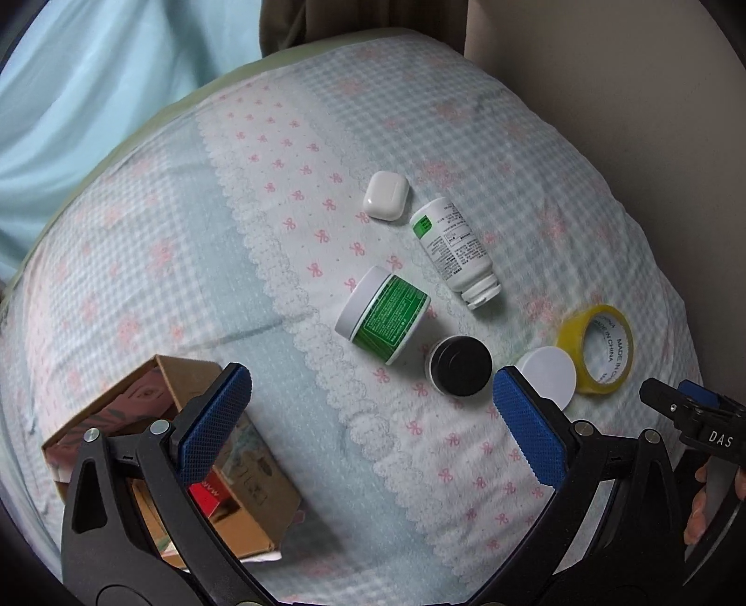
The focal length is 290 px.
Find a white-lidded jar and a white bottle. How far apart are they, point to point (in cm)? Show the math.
White-lidded jar: at (382, 314), depth ≈ 21.1 cm
White bottle: at (454, 249), depth ≈ 24.8 cm
Gap in the image plane ≈ 8.5 cm
Depth gap = 24.8 − 21.1 = 3.7 cm
Straight-line distance = √(gap in the image plane² + depth gap²) = √(8.5² + 3.7²) = 9.3 cm
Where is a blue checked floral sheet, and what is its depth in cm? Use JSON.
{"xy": [226, 243], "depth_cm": 29.0}
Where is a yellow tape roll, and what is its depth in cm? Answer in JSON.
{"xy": [607, 318], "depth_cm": 24.1}
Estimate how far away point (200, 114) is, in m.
0.349
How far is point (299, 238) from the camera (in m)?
0.292
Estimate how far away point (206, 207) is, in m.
0.304
